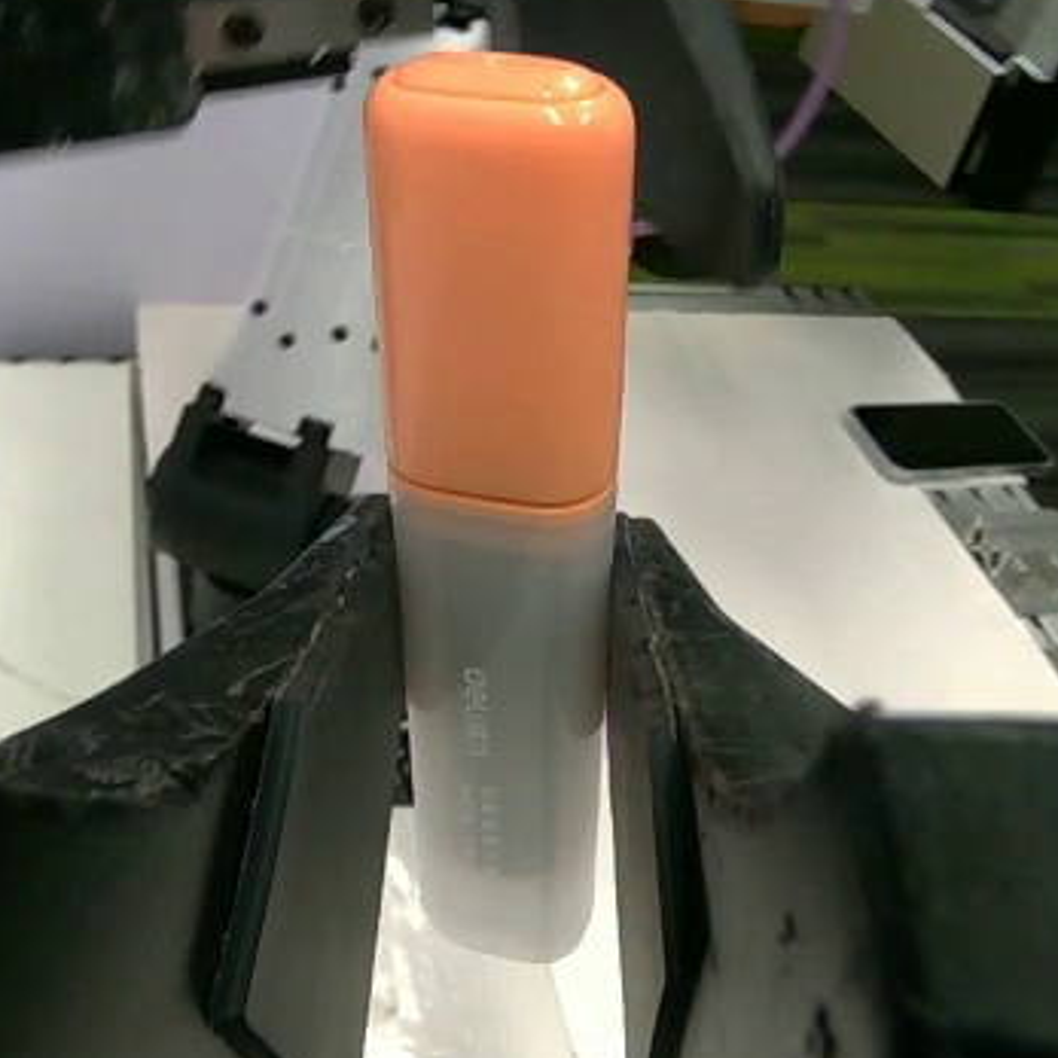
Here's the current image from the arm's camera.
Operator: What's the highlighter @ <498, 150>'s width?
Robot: 23 millimetres
